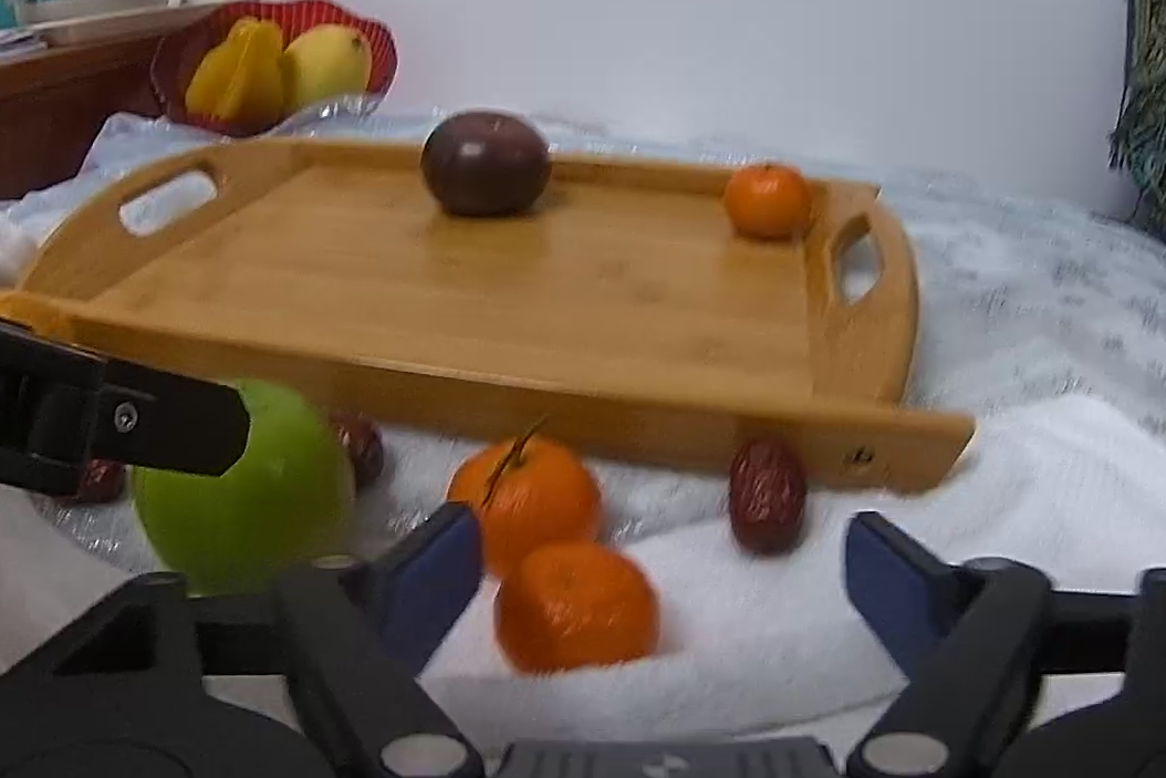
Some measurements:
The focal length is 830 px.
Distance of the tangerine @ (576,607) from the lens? 16.3 cm.
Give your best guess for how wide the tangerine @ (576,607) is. 3.5 cm.
